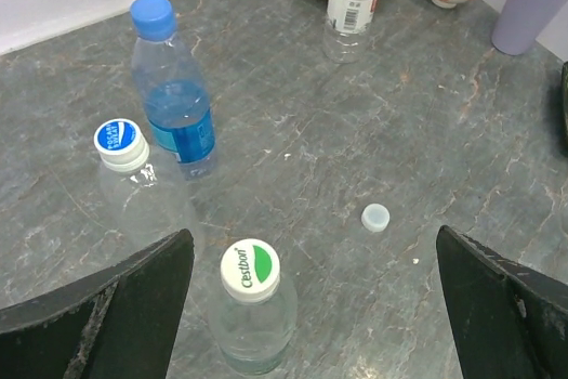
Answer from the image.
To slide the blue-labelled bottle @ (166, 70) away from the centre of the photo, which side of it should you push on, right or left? right
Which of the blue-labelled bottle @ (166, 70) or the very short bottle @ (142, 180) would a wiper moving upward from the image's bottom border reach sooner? the very short bottle
